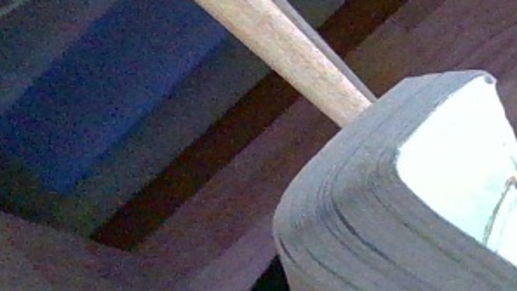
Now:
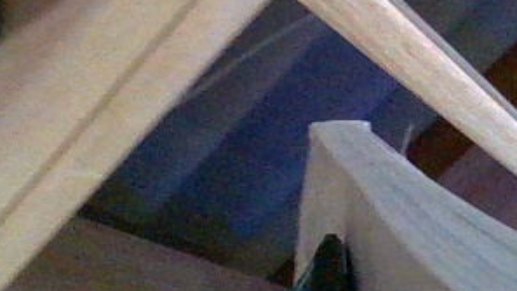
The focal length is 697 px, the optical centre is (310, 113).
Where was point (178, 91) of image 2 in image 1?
out of view
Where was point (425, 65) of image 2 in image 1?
out of view
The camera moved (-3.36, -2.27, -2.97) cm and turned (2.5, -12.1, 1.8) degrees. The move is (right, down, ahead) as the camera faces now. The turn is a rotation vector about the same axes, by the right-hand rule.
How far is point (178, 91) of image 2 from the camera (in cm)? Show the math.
In image 1: out of view, so can't triangulate
Depth ≈ 19.9 cm
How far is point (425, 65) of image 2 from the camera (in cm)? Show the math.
In image 1: out of view, so can't triangulate
Depth ≈ 23.7 cm
